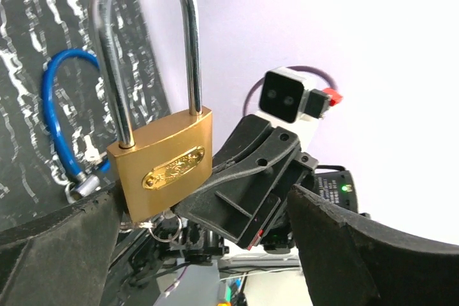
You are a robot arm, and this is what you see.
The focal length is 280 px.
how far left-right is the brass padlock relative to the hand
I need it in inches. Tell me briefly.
About 0.8in to the left.

